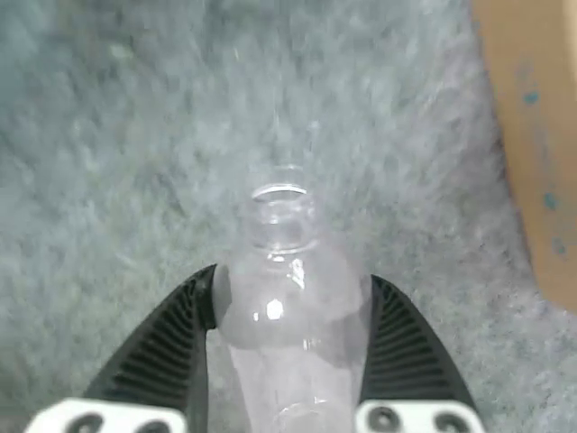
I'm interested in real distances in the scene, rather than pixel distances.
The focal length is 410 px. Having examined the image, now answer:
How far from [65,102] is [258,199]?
90mm

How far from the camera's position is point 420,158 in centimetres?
19.7

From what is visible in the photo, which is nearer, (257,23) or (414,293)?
(257,23)

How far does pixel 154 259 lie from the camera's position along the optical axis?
0.607 feet

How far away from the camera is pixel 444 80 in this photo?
7.61 inches

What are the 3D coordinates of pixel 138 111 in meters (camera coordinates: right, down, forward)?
(-0.068, -0.045, 0.175)

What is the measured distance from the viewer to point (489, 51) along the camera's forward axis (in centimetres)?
17.6

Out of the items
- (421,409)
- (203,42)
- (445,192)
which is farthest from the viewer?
(445,192)

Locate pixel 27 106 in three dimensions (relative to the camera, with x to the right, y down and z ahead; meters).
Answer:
(-0.111, -0.046, 0.168)

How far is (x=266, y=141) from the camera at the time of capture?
0.606 feet

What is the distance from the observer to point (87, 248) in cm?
18.0

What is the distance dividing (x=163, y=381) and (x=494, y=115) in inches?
7.16

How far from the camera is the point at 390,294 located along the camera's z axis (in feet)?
0.392

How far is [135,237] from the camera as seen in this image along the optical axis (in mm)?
182

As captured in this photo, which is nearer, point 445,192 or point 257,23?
point 257,23

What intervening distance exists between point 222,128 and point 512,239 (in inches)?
6.18

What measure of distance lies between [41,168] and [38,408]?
0.110 meters

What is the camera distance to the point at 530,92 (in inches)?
6.39

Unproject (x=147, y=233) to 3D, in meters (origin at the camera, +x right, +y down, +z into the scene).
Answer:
(-0.067, 0.007, 0.183)

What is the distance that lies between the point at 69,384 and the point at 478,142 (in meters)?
0.225

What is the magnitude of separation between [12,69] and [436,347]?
0.188 m

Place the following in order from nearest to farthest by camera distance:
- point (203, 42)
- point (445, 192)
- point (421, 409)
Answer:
point (421, 409)
point (203, 42)
point (445, 192)
